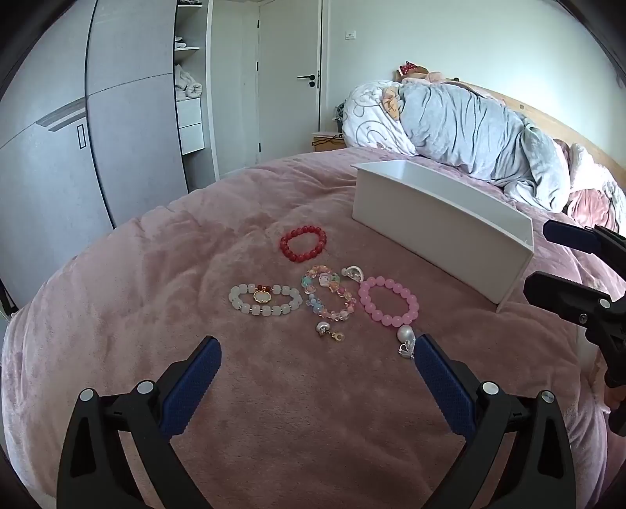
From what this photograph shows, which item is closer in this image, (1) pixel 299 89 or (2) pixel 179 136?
(2) pixel 179 136

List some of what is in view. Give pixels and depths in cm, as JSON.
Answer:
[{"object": "pink blanket", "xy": [273, 411], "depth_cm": 15.7}]

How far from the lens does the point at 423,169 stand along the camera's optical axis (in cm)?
41.2

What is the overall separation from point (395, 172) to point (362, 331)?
347mm

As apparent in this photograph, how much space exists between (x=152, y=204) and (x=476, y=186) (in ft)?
5.80

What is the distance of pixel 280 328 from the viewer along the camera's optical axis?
0.22 meters

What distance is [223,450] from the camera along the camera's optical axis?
0.13 m

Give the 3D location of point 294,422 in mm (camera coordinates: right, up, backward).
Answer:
(-16, -112, -152)

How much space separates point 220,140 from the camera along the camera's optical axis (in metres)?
2.01

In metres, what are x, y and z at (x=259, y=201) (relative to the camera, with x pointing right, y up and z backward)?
(-0.103, 0.127, -0.420)

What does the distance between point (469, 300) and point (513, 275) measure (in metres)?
0.07

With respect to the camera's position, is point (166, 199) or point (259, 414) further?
point (166, 199)

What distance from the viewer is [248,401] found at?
160 millimetres

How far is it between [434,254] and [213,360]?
0.31m

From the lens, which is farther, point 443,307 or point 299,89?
point 299,89

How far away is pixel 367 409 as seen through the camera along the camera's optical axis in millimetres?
165

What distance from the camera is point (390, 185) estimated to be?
31.4cm

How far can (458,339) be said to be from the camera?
21.9cm
